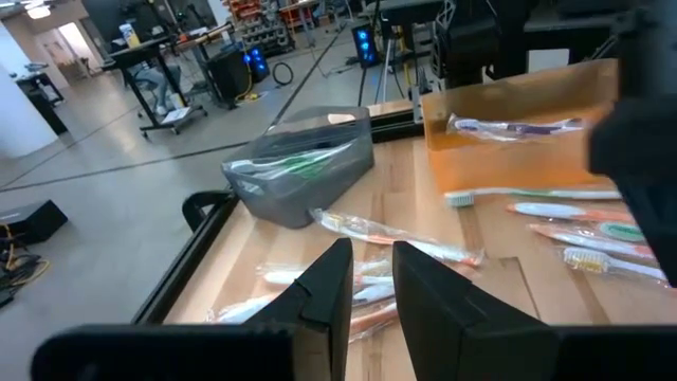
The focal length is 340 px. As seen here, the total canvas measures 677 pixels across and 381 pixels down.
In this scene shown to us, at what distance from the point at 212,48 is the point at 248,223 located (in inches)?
201.69

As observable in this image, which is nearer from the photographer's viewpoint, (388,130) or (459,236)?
(459,236)

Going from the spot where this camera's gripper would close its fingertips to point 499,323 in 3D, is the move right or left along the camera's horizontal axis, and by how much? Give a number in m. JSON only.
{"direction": "right", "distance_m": 0.017}

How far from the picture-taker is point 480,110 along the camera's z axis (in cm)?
50.4

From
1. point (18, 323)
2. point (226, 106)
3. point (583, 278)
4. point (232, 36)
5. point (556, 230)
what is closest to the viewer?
point (583, 278)

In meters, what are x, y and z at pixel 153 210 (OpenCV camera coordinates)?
(-1.421, 0.124, 2.580)

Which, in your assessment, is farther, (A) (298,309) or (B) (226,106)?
(B) (226,106)

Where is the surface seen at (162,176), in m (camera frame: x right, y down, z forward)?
(-1.627, -0.159, 3.094)

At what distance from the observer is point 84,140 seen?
4.79 m

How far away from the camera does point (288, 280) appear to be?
0.34 m

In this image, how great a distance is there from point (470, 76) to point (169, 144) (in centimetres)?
392.2

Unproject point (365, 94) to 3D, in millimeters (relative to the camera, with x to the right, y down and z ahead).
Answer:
(238, -984, 3409)

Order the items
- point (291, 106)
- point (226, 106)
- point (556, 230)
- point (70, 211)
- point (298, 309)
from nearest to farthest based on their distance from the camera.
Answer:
point (298, 309)
point (556, 230)
point (70, 211)
point (291, 106)
point (226, 106)

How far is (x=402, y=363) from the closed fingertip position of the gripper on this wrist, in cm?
18.8

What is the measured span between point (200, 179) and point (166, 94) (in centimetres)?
194.9

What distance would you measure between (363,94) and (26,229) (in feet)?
9.86

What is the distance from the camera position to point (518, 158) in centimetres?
36.2

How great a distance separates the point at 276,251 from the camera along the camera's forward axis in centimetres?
40.9

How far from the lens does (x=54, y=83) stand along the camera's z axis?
16.617ft

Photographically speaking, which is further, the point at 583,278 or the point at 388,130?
the point at 388,130

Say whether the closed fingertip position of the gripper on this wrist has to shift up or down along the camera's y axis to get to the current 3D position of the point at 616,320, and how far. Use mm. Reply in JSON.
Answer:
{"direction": "down", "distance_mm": 71}

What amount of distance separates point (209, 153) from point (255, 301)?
3165 millimetres

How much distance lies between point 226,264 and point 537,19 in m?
0.75

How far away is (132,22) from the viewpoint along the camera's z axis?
3.51m

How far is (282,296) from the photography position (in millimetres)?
69

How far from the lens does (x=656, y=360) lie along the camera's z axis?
0.118 feet

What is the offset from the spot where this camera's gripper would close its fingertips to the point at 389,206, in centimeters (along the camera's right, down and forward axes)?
(4.9, -0.3, 31.2)
